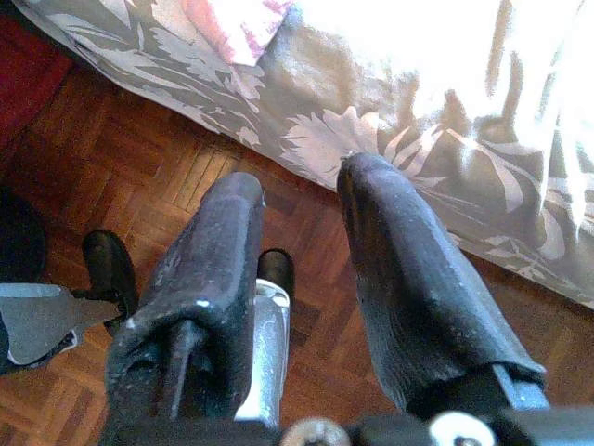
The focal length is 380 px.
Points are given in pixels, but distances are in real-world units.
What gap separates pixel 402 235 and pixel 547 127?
10.33 inches

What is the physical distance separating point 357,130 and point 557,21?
0.152 meters

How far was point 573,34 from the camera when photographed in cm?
24.7

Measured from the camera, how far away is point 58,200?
0.703 m

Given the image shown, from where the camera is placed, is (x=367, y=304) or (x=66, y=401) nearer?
(x=367, y=304)

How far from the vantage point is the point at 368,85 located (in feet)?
0.899

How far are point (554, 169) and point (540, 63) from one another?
3.08 inches

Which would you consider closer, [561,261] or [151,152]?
[561,261]

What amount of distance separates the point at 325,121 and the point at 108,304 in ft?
1.643

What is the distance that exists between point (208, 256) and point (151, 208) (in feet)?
2.238

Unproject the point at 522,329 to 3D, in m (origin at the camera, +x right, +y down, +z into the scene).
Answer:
(0.431, 0.204, 0.690)

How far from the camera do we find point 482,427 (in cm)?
5.4

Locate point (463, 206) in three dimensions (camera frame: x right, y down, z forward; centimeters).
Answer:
(16.4, -1.3, 35.6)

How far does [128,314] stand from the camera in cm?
66.7

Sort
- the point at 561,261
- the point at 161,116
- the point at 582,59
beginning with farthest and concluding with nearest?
the point at 161,116 → the point at 561,261 → the point at 582,59

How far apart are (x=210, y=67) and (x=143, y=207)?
444 millimetres

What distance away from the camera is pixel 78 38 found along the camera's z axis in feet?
1.216

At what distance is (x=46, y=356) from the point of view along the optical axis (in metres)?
0.415

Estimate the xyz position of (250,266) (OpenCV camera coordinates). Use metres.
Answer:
(-0.008, 0.008, 0.065)

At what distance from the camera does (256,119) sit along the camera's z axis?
38.1cm

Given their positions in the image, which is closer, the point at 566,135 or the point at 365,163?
the point at 365,163

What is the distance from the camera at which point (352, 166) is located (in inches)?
3.43

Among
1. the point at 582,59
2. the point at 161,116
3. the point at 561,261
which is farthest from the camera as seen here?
the point at 161,116
